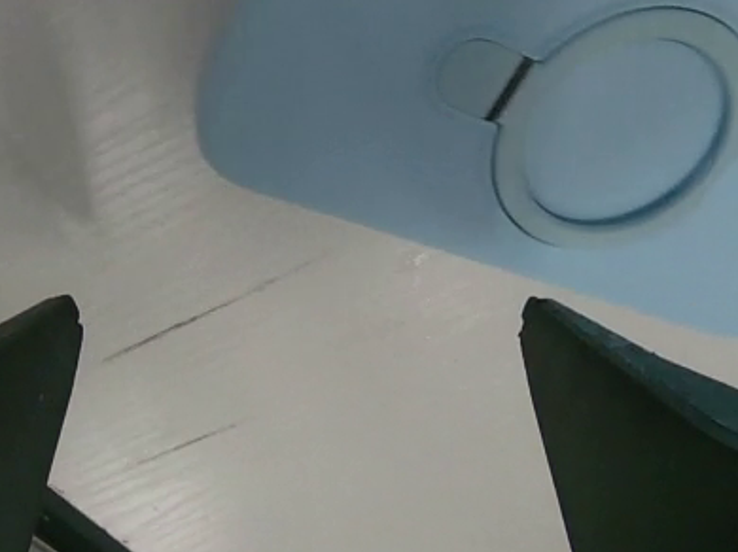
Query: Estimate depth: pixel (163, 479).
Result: 21.8 centimetres
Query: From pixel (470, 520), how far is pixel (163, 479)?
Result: 10.6 centimetres
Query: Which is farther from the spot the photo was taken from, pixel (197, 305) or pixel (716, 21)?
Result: pixel (197, 305)
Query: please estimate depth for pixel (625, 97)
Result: 15.2 centimetres
